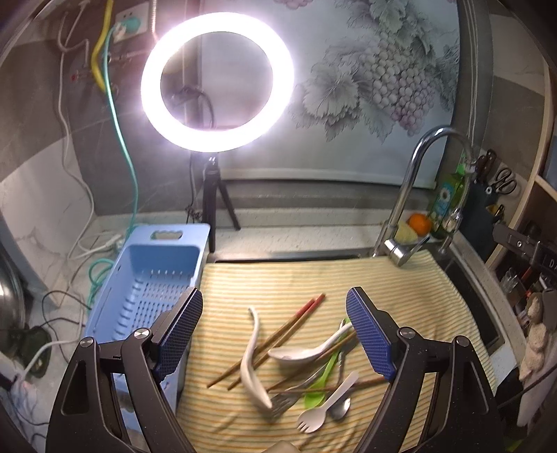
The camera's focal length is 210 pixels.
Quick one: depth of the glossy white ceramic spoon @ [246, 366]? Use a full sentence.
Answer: From the lens, the glossy white ceramic spoon @ [246, 366] is about 23.6 centimeters away.
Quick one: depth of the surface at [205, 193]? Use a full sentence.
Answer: From the lens, the surface at [205, 193] is about 42.6 centimeters away.
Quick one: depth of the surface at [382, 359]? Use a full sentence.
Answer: From the lens, the surface at [382, 359] is about 6.6 centimeters away.
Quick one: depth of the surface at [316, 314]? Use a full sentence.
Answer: From the lens, the surface at [316, 314] is about 32.4 centimeters away.
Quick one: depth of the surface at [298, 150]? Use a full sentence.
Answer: From the lens, the surface at [298, 150] is about 50.9 centimeters away.
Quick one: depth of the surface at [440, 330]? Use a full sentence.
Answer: From the lens, the surface at [440, 330] is about 27.0 centimeters away.
